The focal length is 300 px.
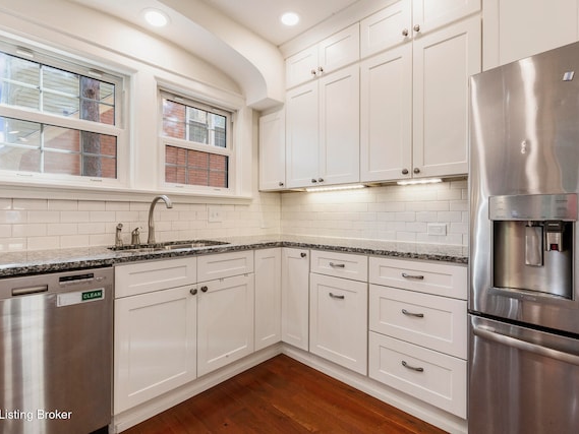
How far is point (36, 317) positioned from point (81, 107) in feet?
4.71

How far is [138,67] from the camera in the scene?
219cm

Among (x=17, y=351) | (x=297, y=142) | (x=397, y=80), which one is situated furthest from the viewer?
(x=297, y=142)

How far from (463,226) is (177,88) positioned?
2398mm

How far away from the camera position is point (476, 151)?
4.72 ft

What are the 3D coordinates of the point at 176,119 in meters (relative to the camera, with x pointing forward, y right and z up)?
(2.53, -0.96, 0.83)

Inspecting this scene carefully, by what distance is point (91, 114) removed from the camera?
2.08 m

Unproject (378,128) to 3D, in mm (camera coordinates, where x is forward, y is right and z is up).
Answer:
(2159, 627, 629)

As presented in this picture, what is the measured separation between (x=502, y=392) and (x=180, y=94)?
9.36ft

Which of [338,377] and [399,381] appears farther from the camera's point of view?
[338,377]

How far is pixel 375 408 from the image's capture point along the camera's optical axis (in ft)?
6.14

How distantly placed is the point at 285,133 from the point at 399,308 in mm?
1770

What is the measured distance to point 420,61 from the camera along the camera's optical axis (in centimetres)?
195

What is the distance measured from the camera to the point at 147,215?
2257mm

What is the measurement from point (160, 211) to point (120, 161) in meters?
0.46

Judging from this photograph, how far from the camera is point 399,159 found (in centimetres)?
206

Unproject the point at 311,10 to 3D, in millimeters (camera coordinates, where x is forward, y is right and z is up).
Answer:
(2278, 167, 1555)

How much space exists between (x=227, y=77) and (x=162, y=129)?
0.82 metres

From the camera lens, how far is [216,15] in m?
2.26

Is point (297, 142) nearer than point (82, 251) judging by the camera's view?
No

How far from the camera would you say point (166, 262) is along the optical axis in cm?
177

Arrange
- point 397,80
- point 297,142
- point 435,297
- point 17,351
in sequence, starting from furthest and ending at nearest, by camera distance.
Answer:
1. point 297,142
2. point 397,80
3. point 435,297
4. point 17,351

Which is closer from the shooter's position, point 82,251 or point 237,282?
point 82,251
